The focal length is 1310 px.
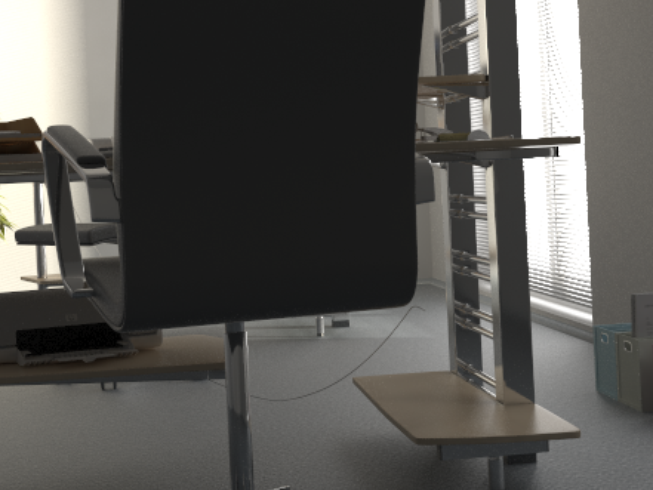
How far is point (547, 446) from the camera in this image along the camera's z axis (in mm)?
2733

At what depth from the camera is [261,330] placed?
5.79m

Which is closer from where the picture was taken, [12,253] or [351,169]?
[351,169]

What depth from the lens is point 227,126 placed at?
201cm

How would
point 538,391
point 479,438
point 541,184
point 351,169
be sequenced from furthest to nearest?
1. point 541,184
2. point 538,391
3. point 479,438
4. point 351,169

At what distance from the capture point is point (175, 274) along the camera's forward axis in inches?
78.9

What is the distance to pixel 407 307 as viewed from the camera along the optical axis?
21.2ft

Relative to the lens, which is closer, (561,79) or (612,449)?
(612,449)

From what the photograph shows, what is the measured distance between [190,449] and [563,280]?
8.34 ft

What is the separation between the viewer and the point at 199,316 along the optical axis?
2.04 metres

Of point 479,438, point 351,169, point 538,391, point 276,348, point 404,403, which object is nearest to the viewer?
point 351,169

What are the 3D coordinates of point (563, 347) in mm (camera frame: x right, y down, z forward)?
(869, 373, 4838)

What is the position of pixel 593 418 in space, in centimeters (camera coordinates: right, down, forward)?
(70, 46, 350)

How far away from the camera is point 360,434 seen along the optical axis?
11.3 ft

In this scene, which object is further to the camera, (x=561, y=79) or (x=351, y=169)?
(x=561, y=79)

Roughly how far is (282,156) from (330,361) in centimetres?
276

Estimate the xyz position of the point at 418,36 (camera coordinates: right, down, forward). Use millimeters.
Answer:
(146, -333, 2077)

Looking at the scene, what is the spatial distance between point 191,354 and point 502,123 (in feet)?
2.90

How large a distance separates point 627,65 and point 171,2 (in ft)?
9.30

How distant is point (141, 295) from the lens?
1.99 meters

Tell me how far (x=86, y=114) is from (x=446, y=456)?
5.12m

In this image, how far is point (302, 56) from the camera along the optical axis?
202 cm

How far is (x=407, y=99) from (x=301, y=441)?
4.86 ft
